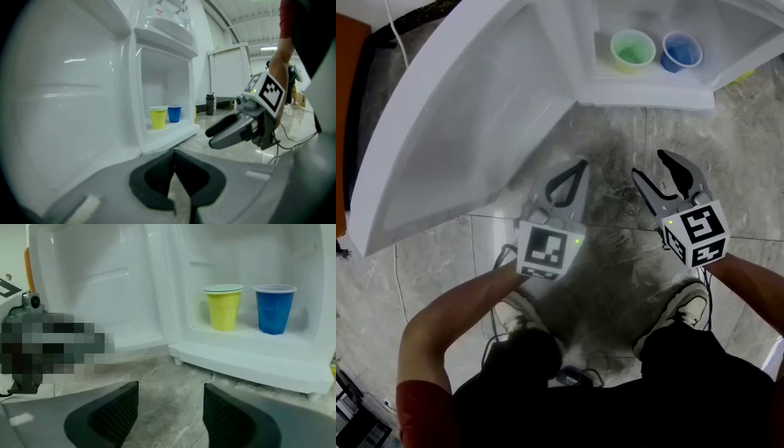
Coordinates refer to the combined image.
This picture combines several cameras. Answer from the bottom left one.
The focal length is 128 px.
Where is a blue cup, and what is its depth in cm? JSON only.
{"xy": [275, 309], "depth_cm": 16.9}
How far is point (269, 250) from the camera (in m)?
0.240
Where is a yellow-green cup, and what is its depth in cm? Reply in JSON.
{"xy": [224, 307], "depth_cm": 21.9}
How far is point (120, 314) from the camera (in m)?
0.282
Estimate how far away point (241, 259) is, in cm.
29.4
